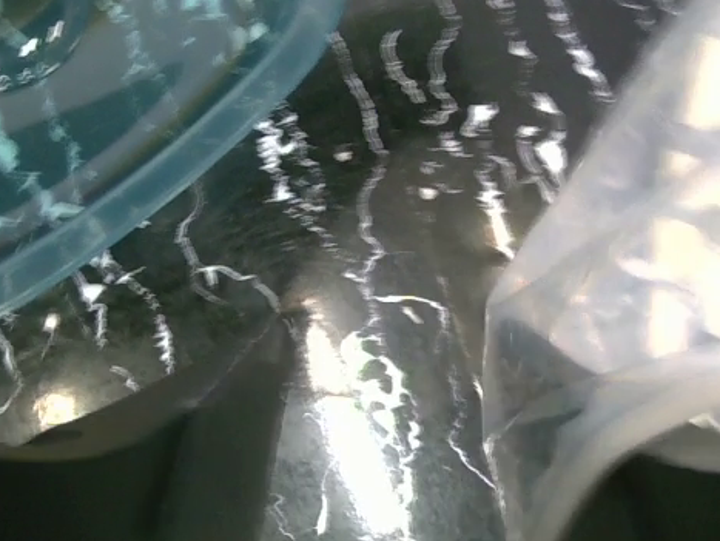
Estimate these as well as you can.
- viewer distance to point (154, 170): 0.21 m.
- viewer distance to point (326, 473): 0.30 m.
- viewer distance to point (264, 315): 0.29 m.
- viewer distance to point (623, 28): 0.35 m.
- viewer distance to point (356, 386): 0.30 m.
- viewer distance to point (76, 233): 0.21 m.
